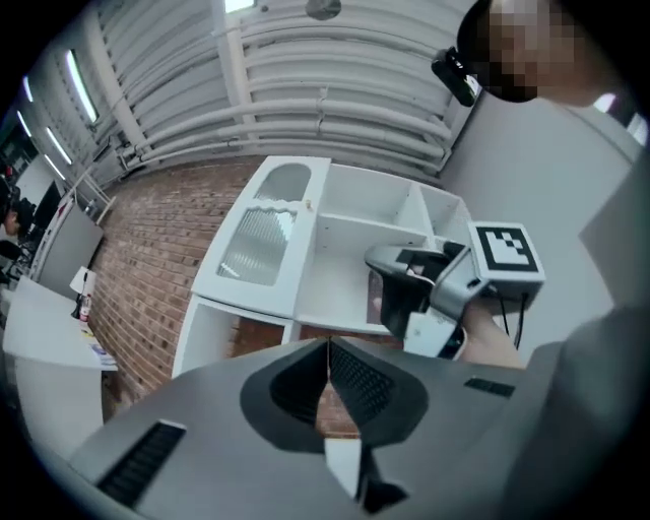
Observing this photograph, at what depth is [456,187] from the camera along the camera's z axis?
0.992m

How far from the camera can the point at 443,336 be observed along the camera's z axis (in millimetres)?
99

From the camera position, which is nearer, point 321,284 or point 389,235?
point 389,235

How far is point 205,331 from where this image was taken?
361 mm

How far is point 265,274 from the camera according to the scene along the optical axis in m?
0.372

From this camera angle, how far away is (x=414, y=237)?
49.3 centimetres

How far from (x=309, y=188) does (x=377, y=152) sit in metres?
0.939

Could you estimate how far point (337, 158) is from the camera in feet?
3.921

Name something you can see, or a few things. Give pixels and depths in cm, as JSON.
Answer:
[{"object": "door", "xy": [260, 237], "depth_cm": 42.6}]

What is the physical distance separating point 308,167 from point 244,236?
1.294 ft

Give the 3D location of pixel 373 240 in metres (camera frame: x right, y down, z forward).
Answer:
(0.171, -0.072, 0.545)

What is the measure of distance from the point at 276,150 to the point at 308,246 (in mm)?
1275

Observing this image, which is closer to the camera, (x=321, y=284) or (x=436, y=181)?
(x=321, y=284)

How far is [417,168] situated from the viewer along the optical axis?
1.191 metres

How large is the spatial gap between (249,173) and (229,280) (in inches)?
43.09

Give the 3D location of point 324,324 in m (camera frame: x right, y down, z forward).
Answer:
(-0.005, 0.157, 0.354)

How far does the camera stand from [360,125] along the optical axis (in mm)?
932

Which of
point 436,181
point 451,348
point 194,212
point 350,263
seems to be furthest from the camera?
point 436,181
